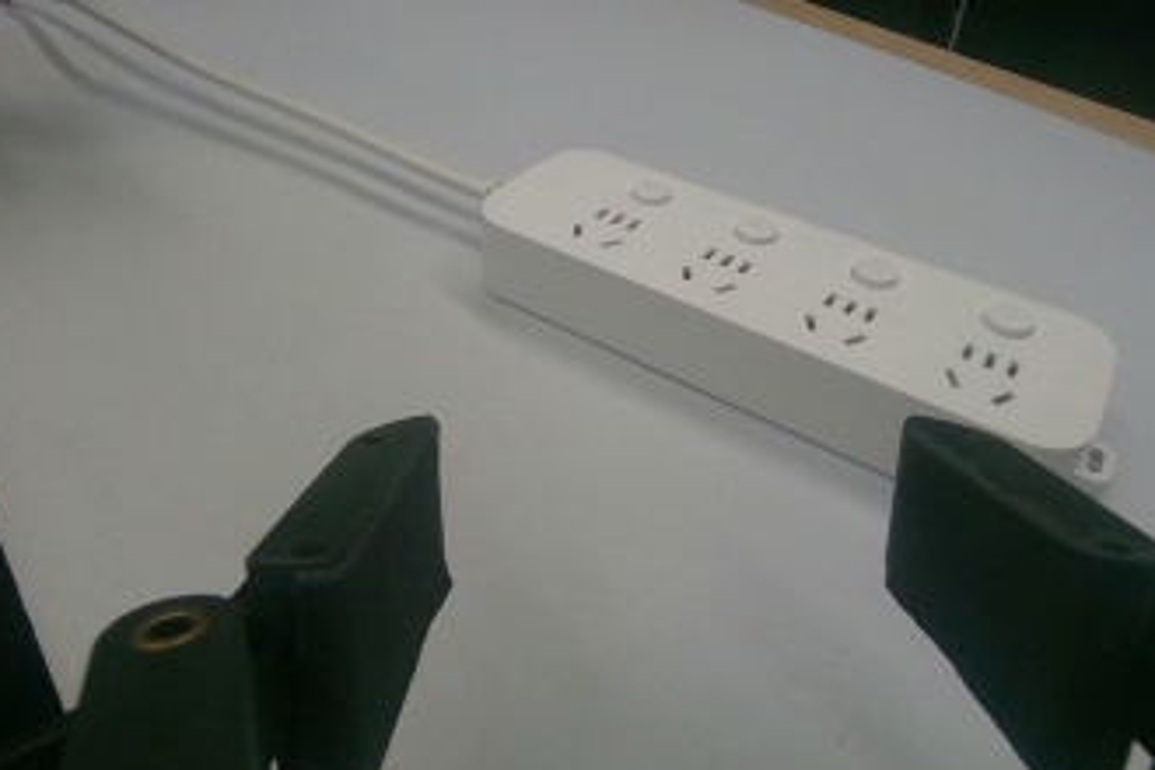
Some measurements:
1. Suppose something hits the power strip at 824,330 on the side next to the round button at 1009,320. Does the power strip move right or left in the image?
left
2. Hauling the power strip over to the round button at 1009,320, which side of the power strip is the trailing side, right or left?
left
